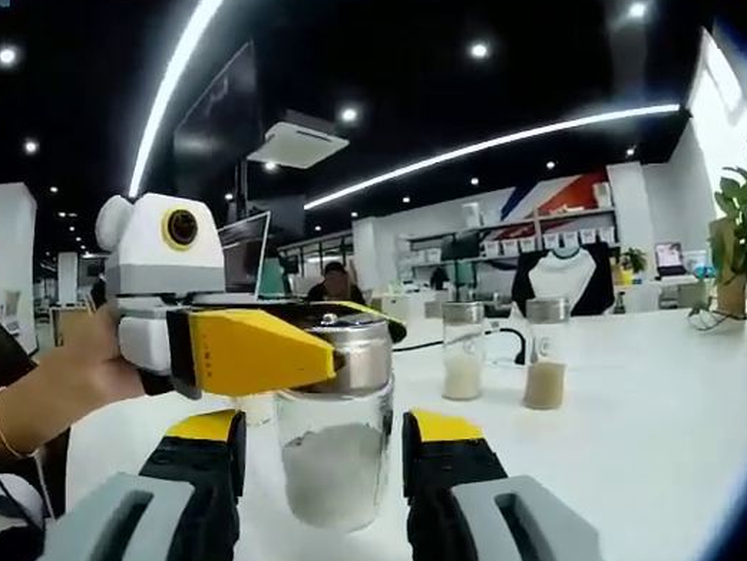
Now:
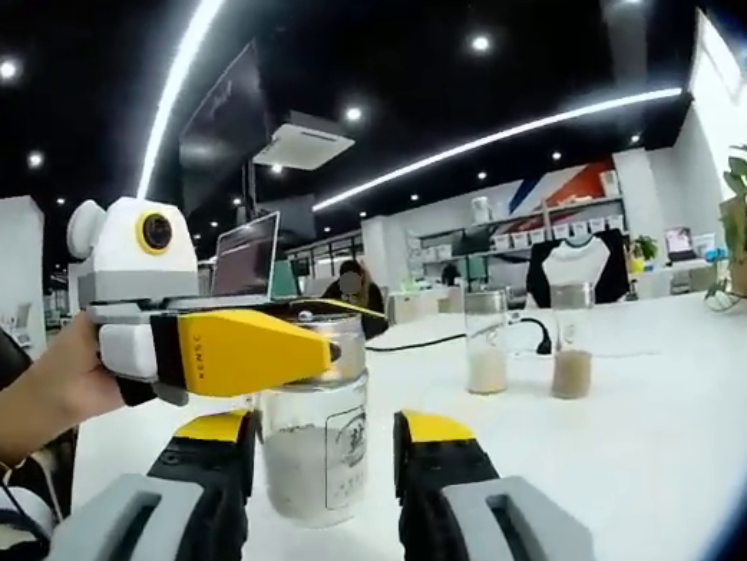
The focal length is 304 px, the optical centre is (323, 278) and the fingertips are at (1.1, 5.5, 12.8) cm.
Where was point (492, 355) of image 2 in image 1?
[467, 363]
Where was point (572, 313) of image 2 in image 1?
[548, 327]
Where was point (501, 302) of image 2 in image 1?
[477, 313]
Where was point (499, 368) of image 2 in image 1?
[474, 376]
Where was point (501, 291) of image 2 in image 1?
[480, 302]
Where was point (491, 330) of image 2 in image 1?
[467, 339]
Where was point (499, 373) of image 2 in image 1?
[473, 381]
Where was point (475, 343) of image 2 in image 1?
[452, 351]
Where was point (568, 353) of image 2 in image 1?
[542, 365]
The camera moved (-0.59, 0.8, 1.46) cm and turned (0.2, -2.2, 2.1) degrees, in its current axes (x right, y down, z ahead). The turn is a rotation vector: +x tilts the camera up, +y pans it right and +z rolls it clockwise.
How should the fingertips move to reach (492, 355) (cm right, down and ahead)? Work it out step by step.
Same point in image 1: (467, 363)
Lens distortion: too large to triangulate
Depth ~ 30.0 cm
Right of the camera ~ 19.2 cm
Down from the camera ~ 8.8 cm
From the fingertips = (right, down, depth) - fingertips = (19.2, 8.8, 30.0) - (1.1, 5.5, 12.8) = (18.1, 3.3, 17.2) cm
Between the fingers? no
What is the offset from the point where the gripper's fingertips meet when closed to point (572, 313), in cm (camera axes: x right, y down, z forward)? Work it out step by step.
Same point in image 1: (548, 327)
Lens distortion: too large to triangulate
Depth ~ 22.7 cm
Right of the camera ~ 25.0 cm
Down from the camera ~ 3.5 cm
From the fingertips = (right, down, depth) - fingertips = (25.0, 3.5, 22.7) - (1.1, 5.5, 12.8) = (23.9, -2.0, 9.9) cm
Between the fingers? no
